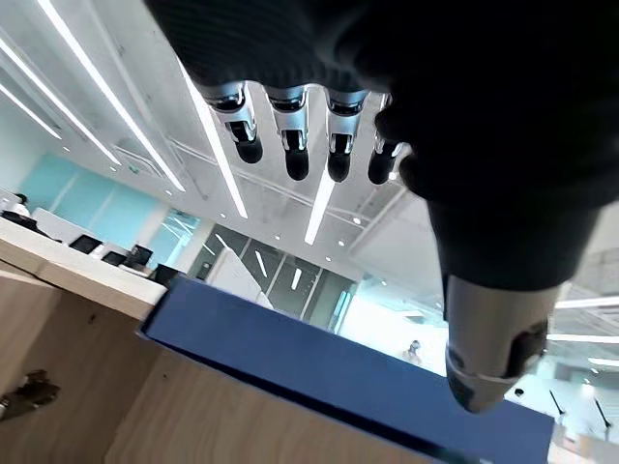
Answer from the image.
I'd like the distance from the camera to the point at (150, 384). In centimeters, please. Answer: 44.4 centimeters
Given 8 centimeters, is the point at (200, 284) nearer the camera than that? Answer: no
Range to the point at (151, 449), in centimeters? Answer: 42.5 centimeters
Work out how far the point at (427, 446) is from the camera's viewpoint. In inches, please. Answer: 6.5 inches
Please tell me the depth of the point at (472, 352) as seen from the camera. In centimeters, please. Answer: 7.7 centimeters
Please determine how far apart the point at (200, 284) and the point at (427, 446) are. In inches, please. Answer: 6.1 inches
